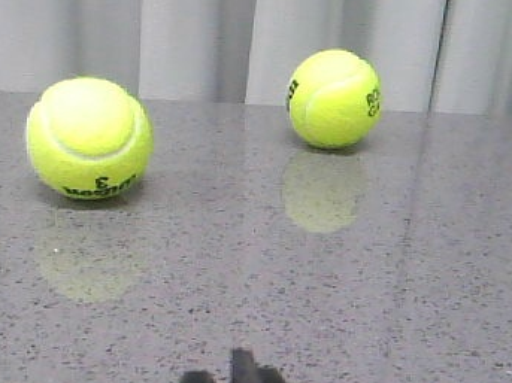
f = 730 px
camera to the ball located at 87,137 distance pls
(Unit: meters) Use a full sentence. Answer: From the lens, the ball located at 87,137 is about 0.375 meters away.
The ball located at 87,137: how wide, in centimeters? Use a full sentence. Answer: In reality, the ball located at 87,137 is 6.7 centimeters wide.
